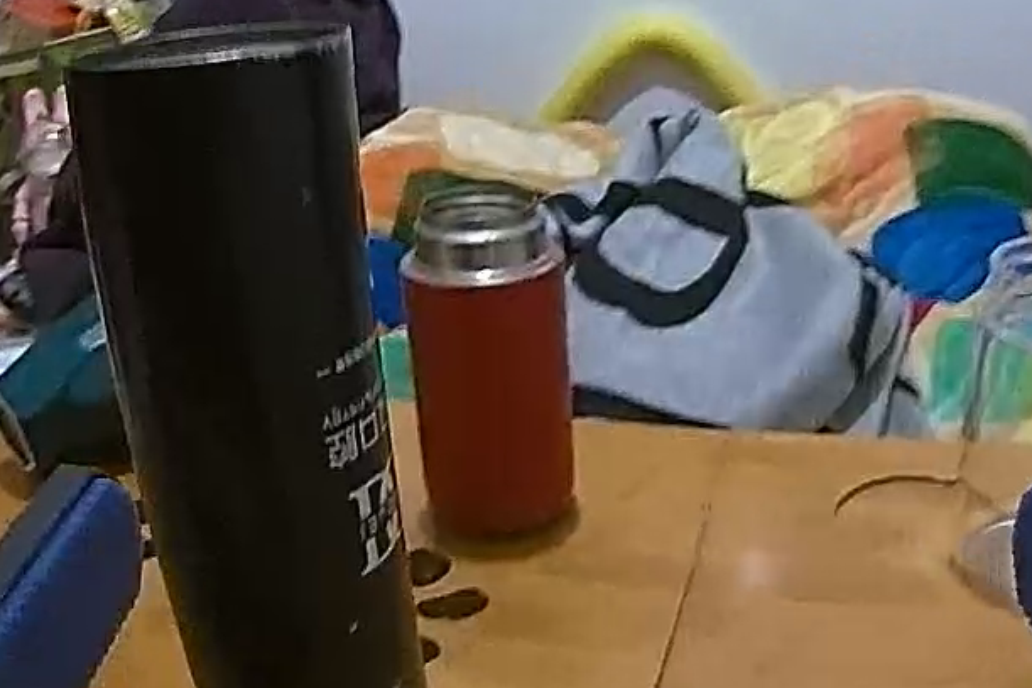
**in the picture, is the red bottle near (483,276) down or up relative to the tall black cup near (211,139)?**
Down

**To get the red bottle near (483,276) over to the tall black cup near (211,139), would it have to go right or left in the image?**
Left

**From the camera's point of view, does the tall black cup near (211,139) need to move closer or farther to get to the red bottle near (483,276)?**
Farther

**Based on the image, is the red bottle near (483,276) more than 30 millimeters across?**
Yes

